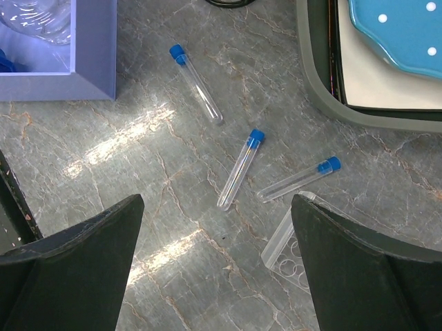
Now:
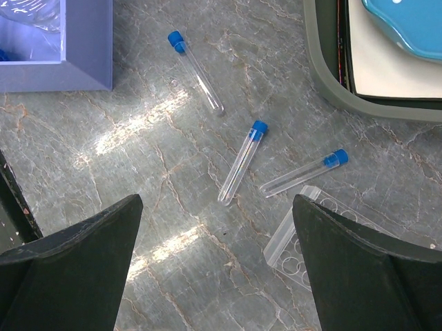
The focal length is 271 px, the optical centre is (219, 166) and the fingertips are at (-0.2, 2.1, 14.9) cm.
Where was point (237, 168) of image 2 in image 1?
[236, 175]
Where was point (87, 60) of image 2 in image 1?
[92, 71]
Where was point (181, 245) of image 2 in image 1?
[182, 250]
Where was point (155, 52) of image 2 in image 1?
[157, 63]
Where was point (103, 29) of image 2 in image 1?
[107, 42]
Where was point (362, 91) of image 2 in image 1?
[353, 102]
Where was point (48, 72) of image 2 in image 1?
[54, 82]
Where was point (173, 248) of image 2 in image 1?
[173, 252]
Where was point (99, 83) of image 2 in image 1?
[103, 92]
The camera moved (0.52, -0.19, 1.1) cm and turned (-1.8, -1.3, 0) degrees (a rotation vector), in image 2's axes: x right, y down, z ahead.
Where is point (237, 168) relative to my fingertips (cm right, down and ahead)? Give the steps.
Match in image 1: (236, 175)
Lens distortion: small
Corrected for the turn = (236, 175) rotated by (1.8, 1.3, 0) degrees = (242, 166)
Disparity in x = 242 - 237 = 5 px, too small to triangulate
Depth ≈ 25.3 cm
Right of the camera = (x - centre x) · depth / focal length = (237 - 219) · 25.3 / 271 = 1.7 cm
Down from the camera = (y - centre y) · depth / focal length = (168 - 166) · 25.3 / 271 = 0.2 cm
From the fingertips = (right, down, depth) - fingertips = (1.7, 0.2, 25.3) - (-0.2, 2.1, 14.9) = (1.9, -1.9, 10.4) cm
Between the fingers? no
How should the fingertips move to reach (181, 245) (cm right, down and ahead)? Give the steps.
Match in image 1: (182, 250)
Lens distortion: small
Corrected for the turn = (182, 250) rotated by (1.8, 1.3, 0) degrees = (189, 241)
Disparity in x = 189 - 181 = 8 px, too small to triangulate
Depth ≈ 25.7 cm
Right of the camera = (x - centre x) · depth / focal length = (181 - 219) · 25.7 / 271 = -3.6 cm
Down from the camera = (y - centre y) · depth / focal length = (245 - 166) · 25.7 / 271 = 7.5 cm
From the fingertips = (right, down, depth) - fingertips = (-3.6, 7.5, 25.7) - (-0.2, 2.1, 14.9) = (-3.4, 5.4, 10.8) cm
Between the fingers? no
